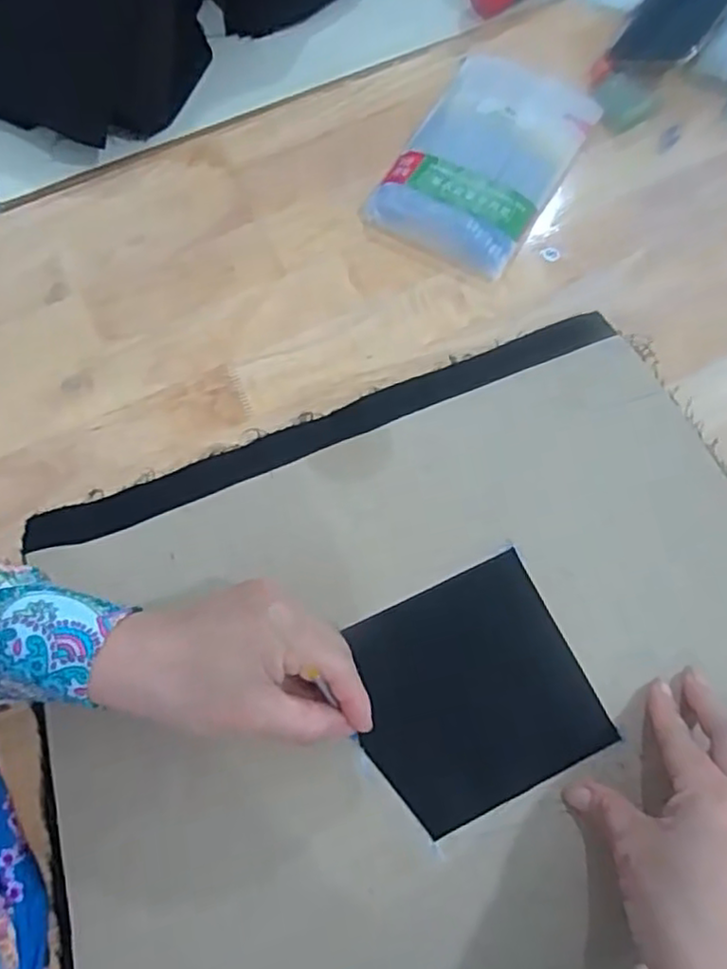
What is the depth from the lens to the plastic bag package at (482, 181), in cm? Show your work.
Edges: (544, 74), (424, 251)
True size across the view ~ 15.7 cm
Size in the image = sqrt((544 - 424)**2 + (251 - 74)**2) = 214 px
Focal length ~ 670 px
Distance = focal length * true size / size in the image = 670 * 15.7 / 214 = 49.2 cm
